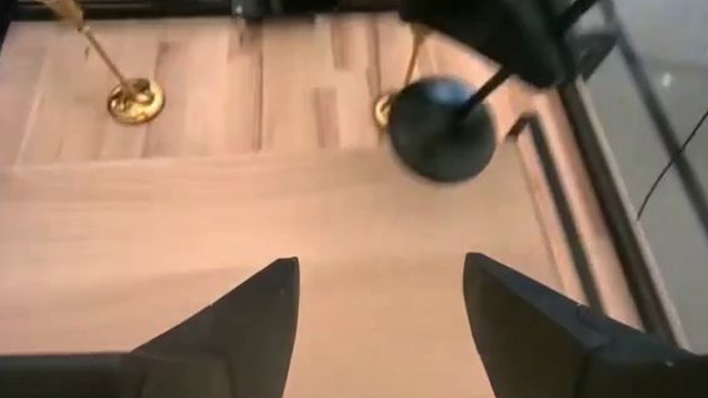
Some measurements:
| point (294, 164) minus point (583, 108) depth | -20.0 cm |
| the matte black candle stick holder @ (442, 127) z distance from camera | 24.9 cm |
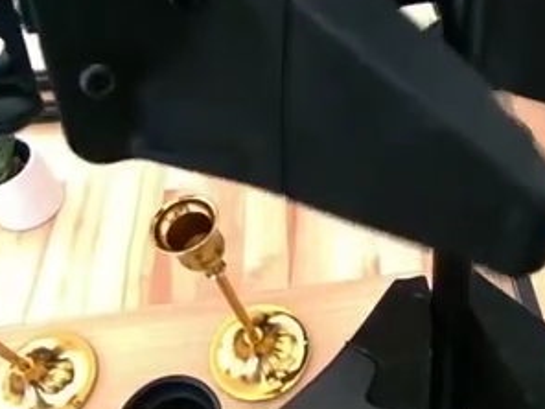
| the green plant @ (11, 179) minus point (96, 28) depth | 54.7 cm |
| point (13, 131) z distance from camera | 11.7 cm |
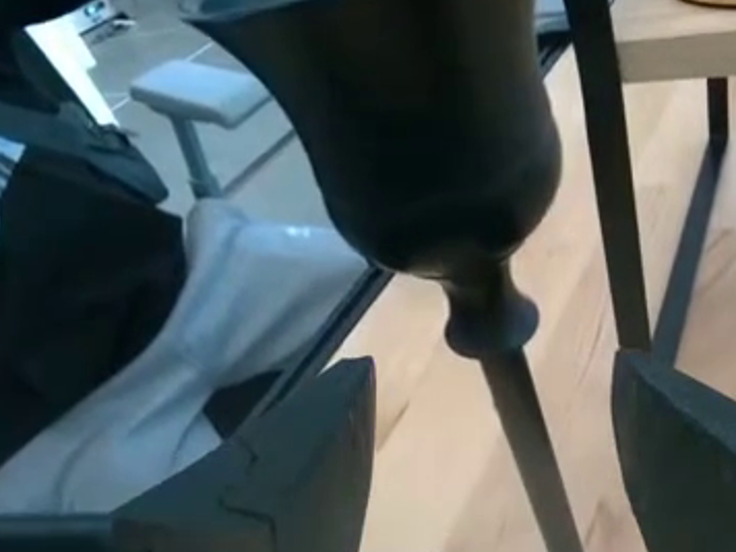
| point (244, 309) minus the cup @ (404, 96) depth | 72.4 cm |
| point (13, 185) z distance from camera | 68.5 cm |
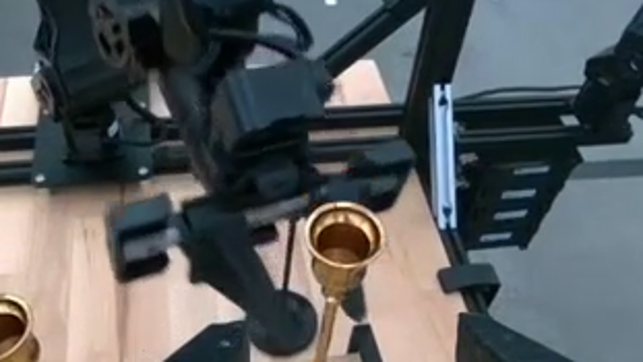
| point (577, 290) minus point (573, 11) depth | -93.1 cm |
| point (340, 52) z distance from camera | 67.5 cm |
